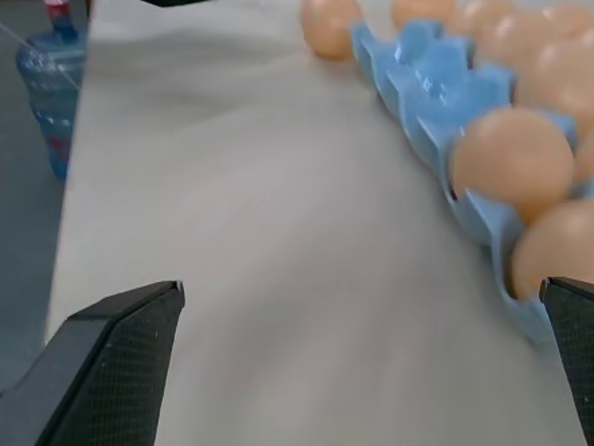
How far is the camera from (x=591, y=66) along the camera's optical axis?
0.220m

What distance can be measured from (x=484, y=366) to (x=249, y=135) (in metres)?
0.172

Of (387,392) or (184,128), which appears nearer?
(387,392)

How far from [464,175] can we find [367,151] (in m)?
0.087

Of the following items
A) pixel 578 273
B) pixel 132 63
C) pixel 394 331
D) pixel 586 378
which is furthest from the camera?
pixel 132 63

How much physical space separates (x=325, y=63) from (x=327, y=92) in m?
0.043

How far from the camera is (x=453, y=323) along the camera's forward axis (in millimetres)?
179

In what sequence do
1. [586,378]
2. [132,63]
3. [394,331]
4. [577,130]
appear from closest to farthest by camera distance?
[586,378], [394,331], [577,130], [132,63]

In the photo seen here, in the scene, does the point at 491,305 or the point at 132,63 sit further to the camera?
the point at 132,63

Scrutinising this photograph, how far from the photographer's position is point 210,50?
37.4 centimetres

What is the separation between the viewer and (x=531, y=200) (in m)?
0.172

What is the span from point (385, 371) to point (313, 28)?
24.4 cm

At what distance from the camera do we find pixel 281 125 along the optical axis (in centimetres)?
29.1

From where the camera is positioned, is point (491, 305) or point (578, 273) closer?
point (578, 273)

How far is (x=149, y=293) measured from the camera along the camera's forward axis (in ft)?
0.297

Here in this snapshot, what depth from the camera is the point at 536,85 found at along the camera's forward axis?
0.737 ft

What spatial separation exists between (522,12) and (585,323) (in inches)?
9.18

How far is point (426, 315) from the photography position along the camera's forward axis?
0.182 meters

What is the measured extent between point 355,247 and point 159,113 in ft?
0.498

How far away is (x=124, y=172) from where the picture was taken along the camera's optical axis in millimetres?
256

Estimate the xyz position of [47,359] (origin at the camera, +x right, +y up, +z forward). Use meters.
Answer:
(-0.031, -0.017, 0.068)

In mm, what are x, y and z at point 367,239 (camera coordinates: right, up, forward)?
(29, -7, 214)

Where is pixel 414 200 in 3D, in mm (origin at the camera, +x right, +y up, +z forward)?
(53, 10, 236)
